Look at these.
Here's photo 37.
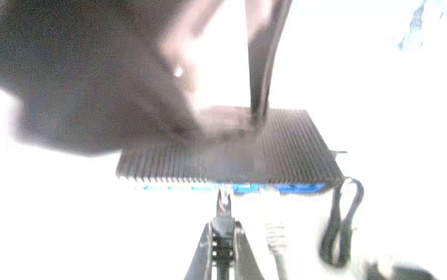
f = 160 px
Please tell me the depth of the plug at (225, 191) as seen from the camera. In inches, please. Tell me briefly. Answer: 3.8 in.
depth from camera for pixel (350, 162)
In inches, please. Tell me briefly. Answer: About 5.5 in.
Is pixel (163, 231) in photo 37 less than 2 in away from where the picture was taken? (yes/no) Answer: no
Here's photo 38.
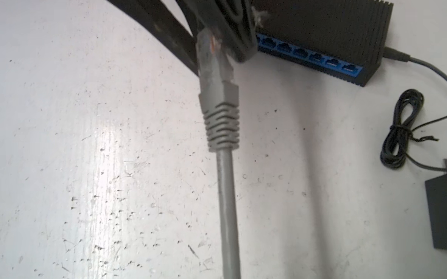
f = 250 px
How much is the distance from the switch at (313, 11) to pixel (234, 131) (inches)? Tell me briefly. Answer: Roughly 7.4 in.
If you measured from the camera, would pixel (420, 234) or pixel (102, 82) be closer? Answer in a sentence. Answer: Pixel (420, 234) sits closer.
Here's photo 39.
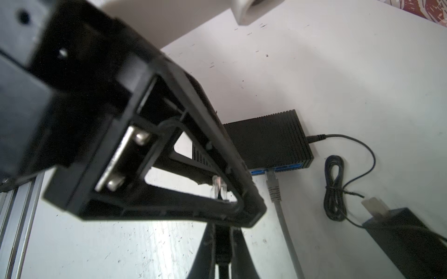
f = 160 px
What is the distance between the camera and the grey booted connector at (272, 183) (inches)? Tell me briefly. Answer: Approximately 6.9 in.
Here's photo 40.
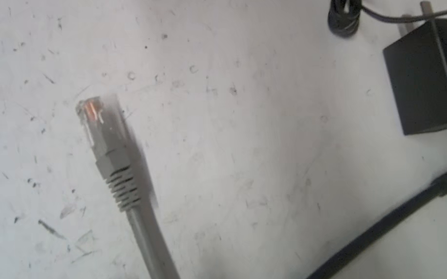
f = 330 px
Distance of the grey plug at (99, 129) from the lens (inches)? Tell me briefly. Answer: About 5.3 in from the camera.
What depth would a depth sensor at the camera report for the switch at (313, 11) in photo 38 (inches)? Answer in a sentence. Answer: Its depth is about 9.1 in.
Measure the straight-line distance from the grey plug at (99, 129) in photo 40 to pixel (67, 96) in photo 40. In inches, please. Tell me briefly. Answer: Somewhere around 0.8 in.
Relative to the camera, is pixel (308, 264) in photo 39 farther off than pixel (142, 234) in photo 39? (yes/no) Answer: no
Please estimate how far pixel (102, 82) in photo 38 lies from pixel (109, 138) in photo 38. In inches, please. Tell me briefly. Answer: Estimated: 2.1 in.
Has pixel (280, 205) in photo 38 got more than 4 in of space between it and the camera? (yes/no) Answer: yes
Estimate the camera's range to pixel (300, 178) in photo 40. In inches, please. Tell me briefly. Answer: 6.3 in, roughly.
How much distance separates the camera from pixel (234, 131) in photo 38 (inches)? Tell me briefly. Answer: 3.6 in.
